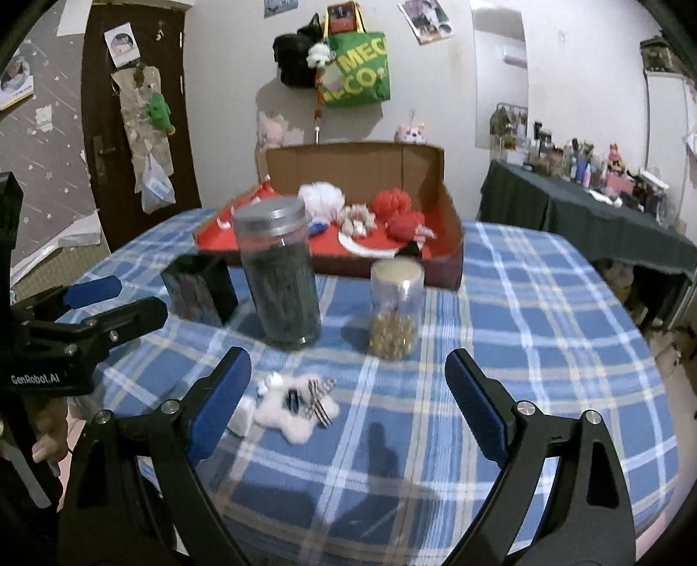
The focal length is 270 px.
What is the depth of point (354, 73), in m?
0.911
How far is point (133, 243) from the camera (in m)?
0.486
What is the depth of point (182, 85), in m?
1.174
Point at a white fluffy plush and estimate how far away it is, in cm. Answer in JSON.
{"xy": [323, 199], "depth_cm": 43.5}
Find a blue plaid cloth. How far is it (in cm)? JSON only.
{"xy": [388, 486], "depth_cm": 12.8}
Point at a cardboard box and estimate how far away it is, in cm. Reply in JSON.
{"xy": [364, 170], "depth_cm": 48.6}
